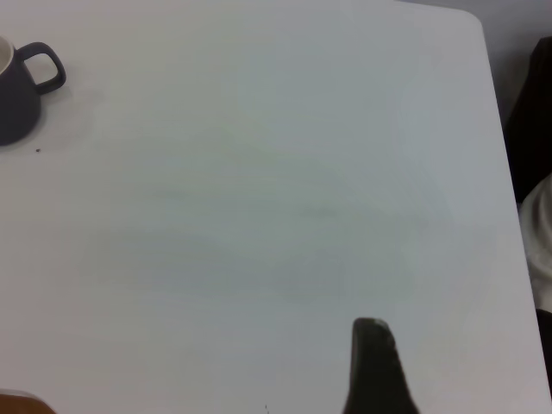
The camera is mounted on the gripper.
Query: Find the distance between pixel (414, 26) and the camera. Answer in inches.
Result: 28.3 inches
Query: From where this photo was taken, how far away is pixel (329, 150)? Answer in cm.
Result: 59.9 centimeters
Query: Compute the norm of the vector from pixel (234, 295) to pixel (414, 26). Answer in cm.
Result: 45.9 centimeters
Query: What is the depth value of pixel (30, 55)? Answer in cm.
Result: 55.8 centimeters
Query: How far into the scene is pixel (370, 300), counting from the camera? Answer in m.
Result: 0.510 meters
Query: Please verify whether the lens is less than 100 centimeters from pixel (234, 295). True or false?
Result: true
